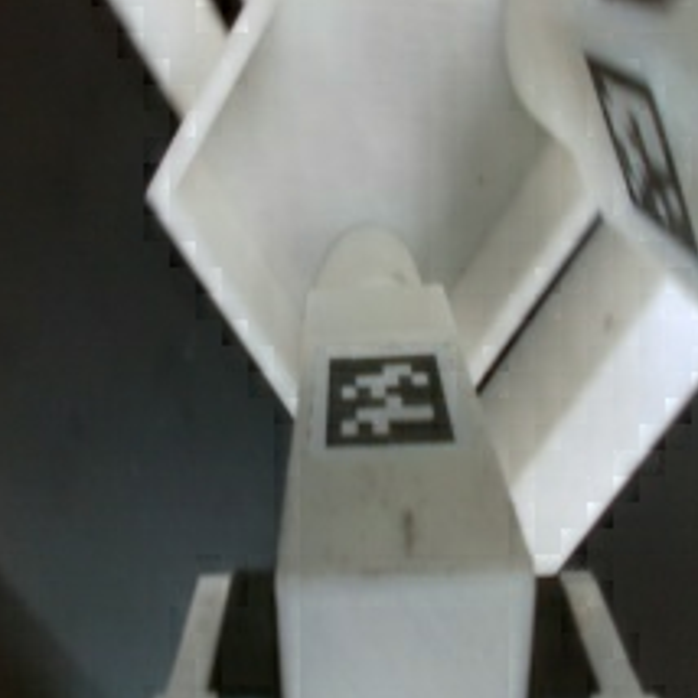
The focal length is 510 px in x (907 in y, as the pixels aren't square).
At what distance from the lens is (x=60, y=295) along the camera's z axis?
0.478 ft

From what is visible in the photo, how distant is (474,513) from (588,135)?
0.191 ft

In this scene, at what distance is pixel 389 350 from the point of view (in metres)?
0.092

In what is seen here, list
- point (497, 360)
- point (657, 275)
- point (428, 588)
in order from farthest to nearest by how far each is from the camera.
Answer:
point (497, 360) > point (657, 275) > point (428, 588)

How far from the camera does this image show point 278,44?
0.132 m

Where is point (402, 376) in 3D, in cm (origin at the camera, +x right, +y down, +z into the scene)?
(0.9, 0.3, 8.7)

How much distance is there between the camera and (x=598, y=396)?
0.130m

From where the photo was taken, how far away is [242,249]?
135 mm

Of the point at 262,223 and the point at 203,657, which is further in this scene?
the point at 262,223

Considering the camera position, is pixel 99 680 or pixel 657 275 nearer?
pixel 657 275

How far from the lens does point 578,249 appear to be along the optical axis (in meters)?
0.148

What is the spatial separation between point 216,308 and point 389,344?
72 millimetres

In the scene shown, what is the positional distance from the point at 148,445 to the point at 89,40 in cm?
6.6

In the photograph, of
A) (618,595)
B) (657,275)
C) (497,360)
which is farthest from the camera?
(618,595)

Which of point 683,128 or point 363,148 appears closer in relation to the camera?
point 683,128

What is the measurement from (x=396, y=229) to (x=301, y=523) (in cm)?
8.6

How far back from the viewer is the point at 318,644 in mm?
64

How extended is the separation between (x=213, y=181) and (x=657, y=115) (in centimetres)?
10.3

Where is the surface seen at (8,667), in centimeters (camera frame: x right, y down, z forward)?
(-11.3, 5.9, 17.2)

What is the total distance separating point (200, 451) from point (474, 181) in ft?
0.305

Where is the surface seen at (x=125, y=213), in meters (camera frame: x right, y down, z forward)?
(-0.061, -0.021, 0.142)

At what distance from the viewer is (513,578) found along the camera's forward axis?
6.3cm

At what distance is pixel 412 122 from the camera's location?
0.138m
